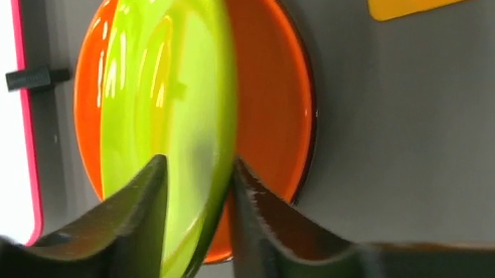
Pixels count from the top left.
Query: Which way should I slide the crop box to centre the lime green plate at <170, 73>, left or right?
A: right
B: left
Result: B
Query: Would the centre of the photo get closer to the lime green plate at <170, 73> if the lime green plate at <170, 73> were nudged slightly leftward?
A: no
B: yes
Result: A
